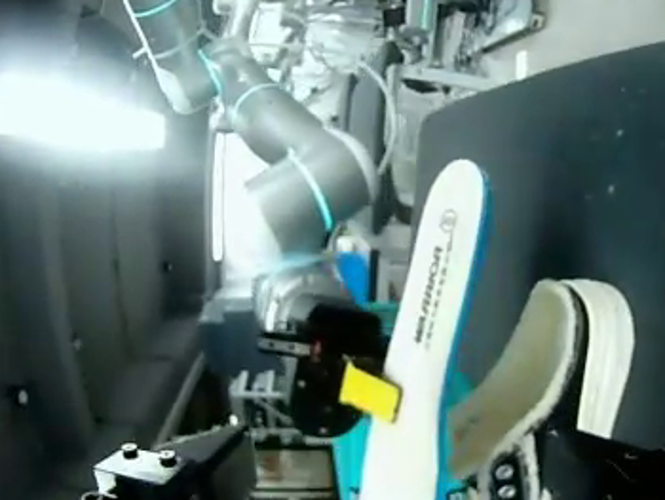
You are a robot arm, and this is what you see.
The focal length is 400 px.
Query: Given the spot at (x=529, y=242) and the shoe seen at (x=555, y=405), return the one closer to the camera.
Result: shoe seen at (x=555, y=405)
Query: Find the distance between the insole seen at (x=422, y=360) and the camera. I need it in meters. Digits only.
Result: 0.19
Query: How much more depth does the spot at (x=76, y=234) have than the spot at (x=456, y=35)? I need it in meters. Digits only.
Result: 0.93
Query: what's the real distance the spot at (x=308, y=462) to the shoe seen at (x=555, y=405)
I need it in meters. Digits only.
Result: 4.25
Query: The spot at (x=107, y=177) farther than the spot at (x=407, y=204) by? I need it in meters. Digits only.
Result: 2.30
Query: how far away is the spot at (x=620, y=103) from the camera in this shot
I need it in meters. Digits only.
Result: 0.22
